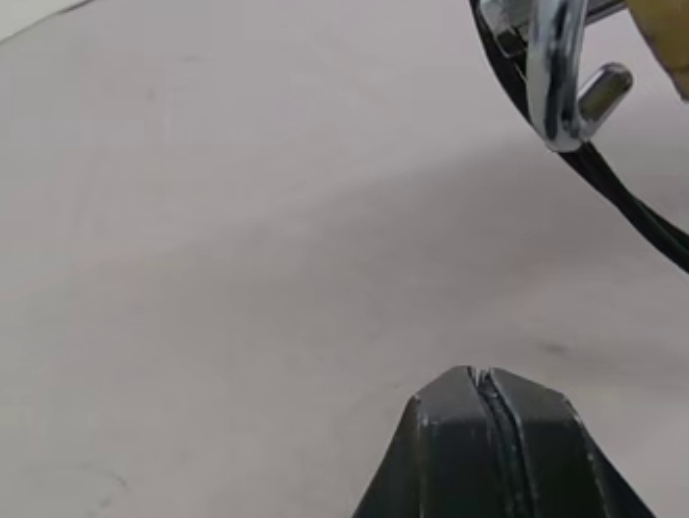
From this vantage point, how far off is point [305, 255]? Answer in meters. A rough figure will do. That's 0.28 m.
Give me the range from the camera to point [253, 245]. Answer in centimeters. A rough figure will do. I'd estimate 28 cm.
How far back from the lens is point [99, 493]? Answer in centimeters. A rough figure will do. About 20 cm.
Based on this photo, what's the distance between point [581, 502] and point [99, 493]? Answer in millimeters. About 160 mm apart.
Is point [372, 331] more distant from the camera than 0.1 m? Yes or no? Yes
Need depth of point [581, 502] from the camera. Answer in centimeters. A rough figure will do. Depth: 6 cm.
